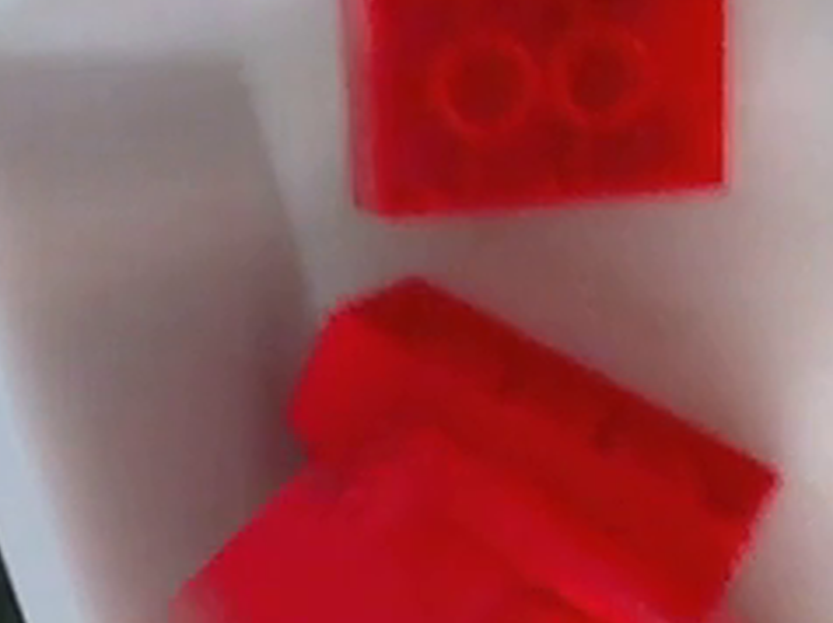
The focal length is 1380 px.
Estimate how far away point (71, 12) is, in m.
0.160
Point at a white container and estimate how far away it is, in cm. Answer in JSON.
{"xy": [89, 71], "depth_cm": 18.0}
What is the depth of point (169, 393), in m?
0.187
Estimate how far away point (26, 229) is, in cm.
16.7
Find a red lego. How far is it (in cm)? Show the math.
Location: (554, 75)
Edge pixels: (356, 91), (722, 70)
Size in pixels = sqrt((722 - 356)**2 + (91 - 70)**2) = 367 px
Actual size ~ 4.9 cm
Distance from the camera = focal length * actual size / size in pixels = 1380 * 4.9 / 367 = 18.4 cm
